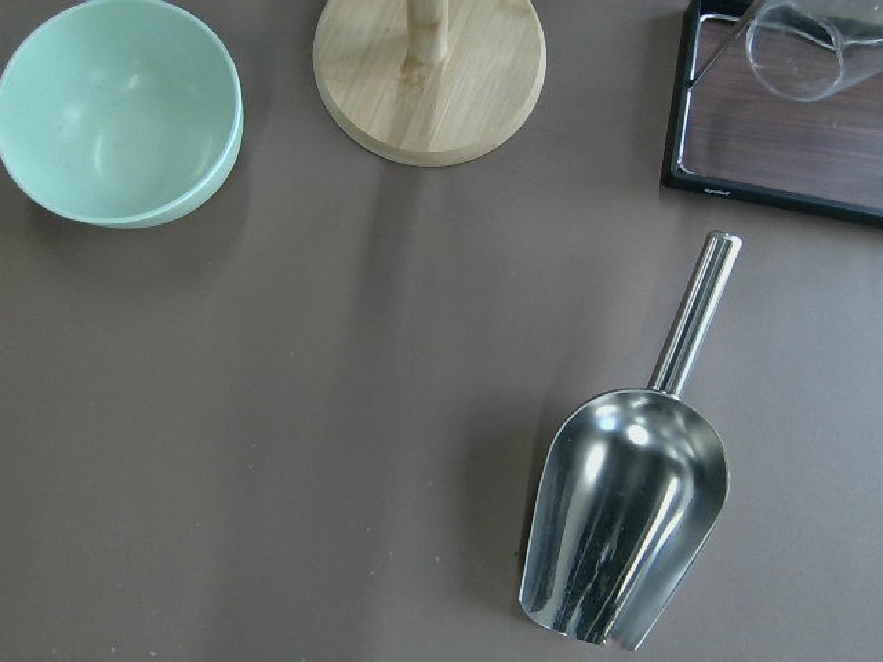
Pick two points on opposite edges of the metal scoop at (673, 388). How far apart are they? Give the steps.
Actual span: about 24.0 cm
Endpoints: (567, 637), (739, 236)
Apparent span = sqrt((739 - 567)^2 + (637 - 236)^2) = 436 px
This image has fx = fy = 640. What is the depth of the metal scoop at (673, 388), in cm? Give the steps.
Distance from the camera = focal length * actual span / apparent span = 640 * 24.0 / 436 = 35.2 cm
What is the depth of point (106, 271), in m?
0.392
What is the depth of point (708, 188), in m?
0.401
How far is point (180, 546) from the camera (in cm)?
36.8
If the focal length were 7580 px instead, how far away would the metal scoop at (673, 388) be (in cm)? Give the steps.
Distance from the camera = focal length * actual span / apparent span = 7580 * 24.0 / 436 = 417.2 cm
